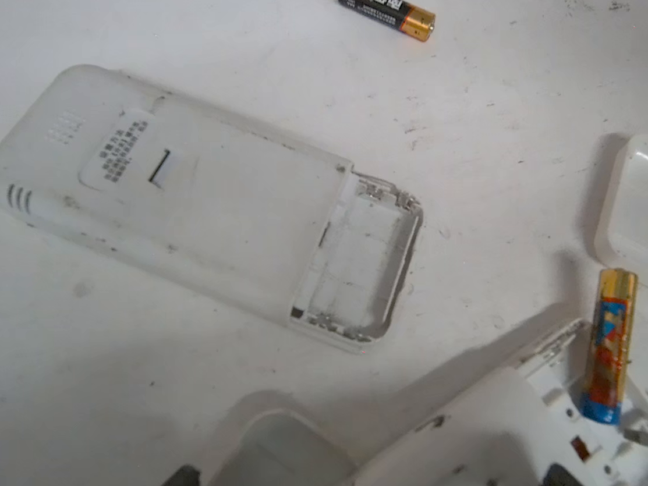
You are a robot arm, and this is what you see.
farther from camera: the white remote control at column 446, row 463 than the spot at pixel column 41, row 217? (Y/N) N
